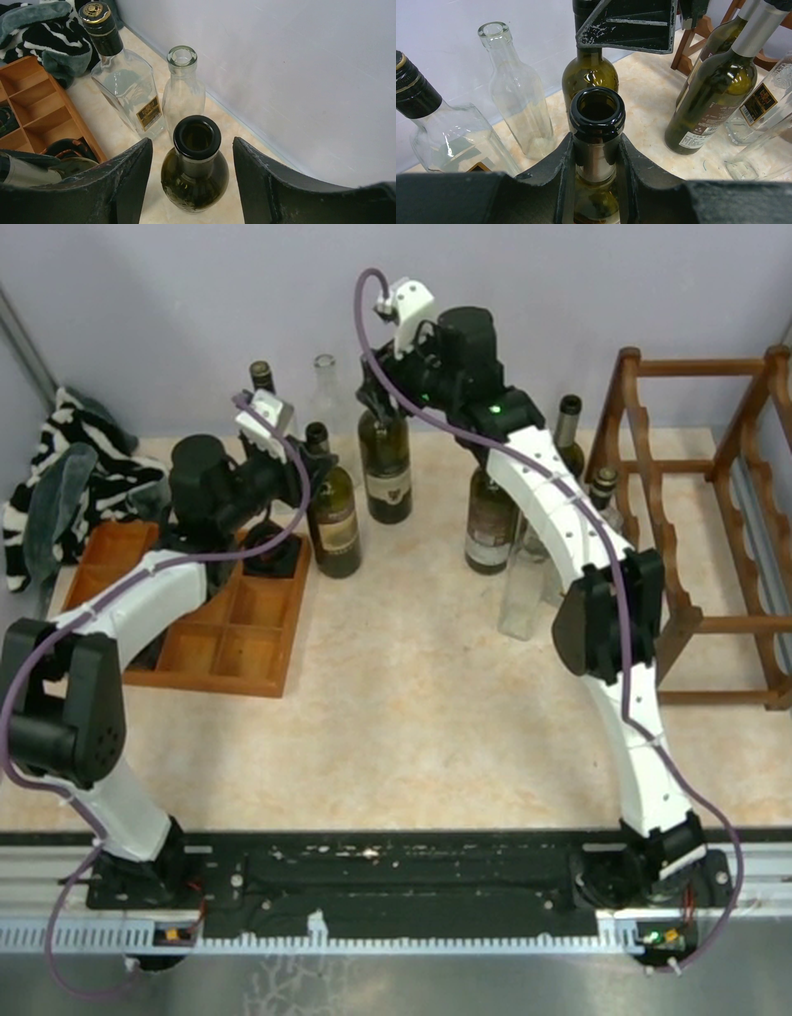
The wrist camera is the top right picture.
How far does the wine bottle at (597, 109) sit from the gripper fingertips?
40 millimetres.

